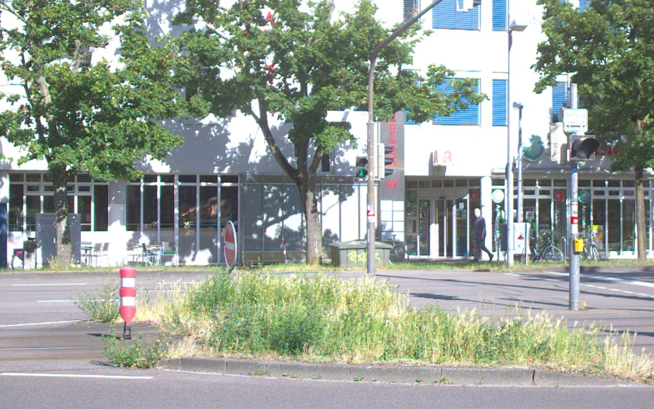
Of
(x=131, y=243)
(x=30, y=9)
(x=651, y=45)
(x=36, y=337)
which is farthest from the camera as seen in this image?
(x=131, y=243)

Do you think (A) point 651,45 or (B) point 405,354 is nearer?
(B) point 405,354

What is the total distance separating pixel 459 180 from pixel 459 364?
42.0 meters

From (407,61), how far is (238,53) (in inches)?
185

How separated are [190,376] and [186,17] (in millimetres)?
37331

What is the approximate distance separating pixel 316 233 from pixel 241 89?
26.6 ft

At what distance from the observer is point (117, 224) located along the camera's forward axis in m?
51.8

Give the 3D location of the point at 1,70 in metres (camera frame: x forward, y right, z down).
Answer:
(45.72, -9.70, -3.95)

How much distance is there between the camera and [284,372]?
43.7ft

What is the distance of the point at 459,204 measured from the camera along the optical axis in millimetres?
54973

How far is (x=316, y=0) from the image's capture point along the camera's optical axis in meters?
45.1

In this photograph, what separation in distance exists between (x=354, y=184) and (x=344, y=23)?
902 cm

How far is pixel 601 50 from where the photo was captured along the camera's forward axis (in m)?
41.3

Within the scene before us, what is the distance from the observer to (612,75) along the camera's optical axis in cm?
4011

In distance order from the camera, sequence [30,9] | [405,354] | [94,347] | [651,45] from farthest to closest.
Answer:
[651,45], [30,9], [94,347], [405,354]

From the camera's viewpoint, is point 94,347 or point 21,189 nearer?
point 94,347

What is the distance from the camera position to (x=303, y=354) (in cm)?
1369

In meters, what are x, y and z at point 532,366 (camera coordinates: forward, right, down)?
(13.21, 1.77, 1.38)

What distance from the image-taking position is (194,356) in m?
14.2

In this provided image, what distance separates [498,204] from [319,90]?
413 inches

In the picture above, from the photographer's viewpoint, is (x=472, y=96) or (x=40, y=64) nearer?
(x=40, y=64)

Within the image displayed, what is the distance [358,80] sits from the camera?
43.8 m

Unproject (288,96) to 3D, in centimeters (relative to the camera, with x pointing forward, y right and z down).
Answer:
(4263, -109, -297)
